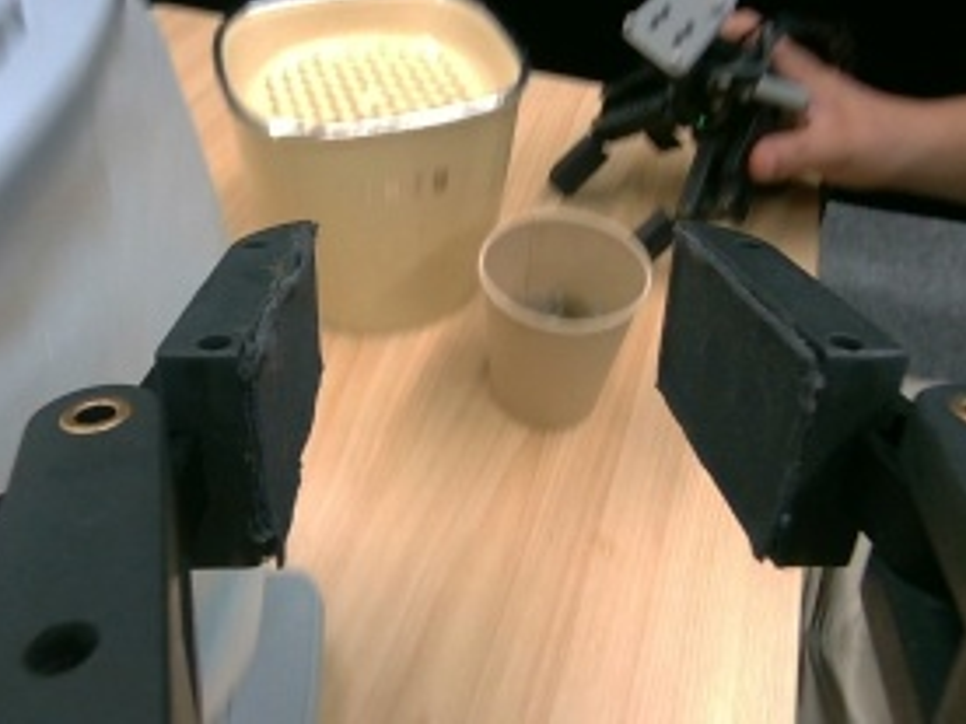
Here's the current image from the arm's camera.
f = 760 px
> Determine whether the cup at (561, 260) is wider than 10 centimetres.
No
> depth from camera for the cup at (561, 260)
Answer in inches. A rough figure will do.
Close to 14 inches.
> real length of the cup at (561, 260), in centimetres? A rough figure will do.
I'd say 10 centimetres.
